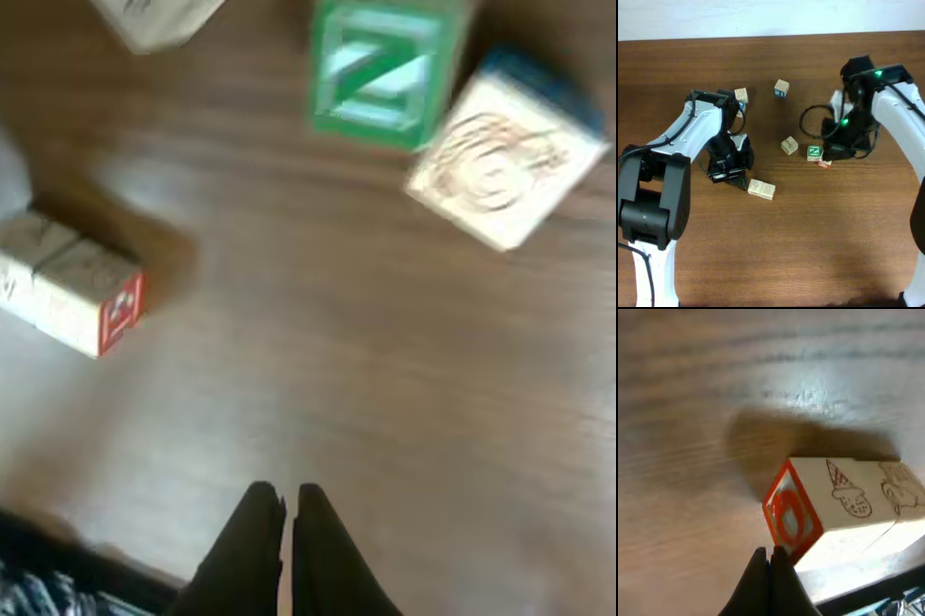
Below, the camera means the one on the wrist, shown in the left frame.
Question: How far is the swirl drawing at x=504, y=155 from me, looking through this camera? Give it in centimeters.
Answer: I'd say 13.1 cm.

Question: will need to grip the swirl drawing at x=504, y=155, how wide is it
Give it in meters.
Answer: Around 0.024 m across.

